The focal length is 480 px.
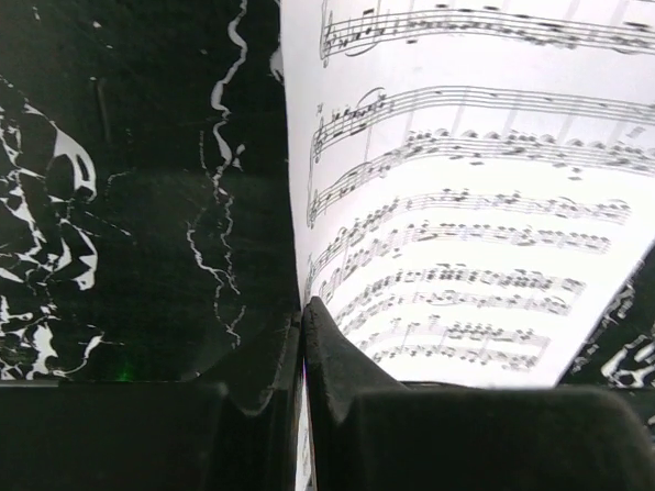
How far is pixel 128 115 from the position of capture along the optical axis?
162 mm

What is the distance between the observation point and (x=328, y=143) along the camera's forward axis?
176 mm

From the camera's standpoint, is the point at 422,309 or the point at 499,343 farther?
the point at 499,343

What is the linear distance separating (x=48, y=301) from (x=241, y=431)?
0.680 feet

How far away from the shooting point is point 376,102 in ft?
0.558

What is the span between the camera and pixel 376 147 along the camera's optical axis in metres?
0.181

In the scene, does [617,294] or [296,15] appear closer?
[296,15]

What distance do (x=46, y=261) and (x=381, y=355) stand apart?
0.171 meters

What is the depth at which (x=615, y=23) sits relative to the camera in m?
0.162

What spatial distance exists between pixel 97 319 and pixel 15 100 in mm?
108

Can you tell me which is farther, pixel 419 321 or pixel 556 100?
pixel 419 321

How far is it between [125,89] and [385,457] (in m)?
0.159

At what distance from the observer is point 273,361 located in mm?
90

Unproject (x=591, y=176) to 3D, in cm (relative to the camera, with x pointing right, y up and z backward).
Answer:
(11.1, 2.9, -20.2)

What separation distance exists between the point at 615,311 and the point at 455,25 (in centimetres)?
19.1

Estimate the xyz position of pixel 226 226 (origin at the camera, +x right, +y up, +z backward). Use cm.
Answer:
(-4.2, 0.8, -19.7)

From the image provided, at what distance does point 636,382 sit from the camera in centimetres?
31.4

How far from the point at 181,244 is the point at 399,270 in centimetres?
9.9

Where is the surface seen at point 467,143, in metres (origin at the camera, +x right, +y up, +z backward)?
(0.054, 0.040, -0.186)

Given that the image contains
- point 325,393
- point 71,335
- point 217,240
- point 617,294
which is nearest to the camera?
point 325,393

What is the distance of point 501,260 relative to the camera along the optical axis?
22.9 cm

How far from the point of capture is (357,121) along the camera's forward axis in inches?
6.82

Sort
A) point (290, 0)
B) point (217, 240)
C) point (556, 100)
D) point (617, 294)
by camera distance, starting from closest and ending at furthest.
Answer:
point (290, 0) < point (556, 100) < point (217, 240) < point (617, 294)
